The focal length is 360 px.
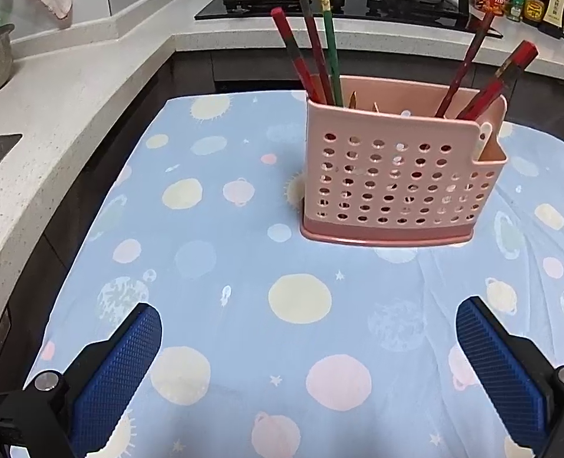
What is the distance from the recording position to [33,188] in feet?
1.05

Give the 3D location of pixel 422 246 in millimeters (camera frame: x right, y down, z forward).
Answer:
(140, 19, 344)

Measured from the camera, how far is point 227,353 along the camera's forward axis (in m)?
0.27

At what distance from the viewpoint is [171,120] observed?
505 millimetres

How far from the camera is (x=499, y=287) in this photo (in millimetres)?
302

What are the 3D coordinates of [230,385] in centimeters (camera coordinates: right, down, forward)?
(-4.0, 11.9, 25.6)

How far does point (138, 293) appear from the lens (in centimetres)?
30.8

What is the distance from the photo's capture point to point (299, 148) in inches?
17.66

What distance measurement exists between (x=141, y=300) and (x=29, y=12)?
0.78m

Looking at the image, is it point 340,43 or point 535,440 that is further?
point 340,43

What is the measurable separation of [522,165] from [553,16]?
0.83 m

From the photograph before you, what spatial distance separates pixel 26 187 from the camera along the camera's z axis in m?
0.32

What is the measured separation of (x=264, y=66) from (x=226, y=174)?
0.41 metres

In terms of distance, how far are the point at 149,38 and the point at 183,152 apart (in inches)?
14.79

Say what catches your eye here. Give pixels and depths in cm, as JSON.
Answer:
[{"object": "blue planet-print cloth", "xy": [299, 344], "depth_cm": 27.9}, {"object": "pink perforated utensil holder", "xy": [399, 173], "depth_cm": 28.4}]

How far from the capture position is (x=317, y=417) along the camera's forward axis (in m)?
0.24

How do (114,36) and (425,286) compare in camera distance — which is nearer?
(425,286)

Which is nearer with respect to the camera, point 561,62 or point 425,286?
point 425,286
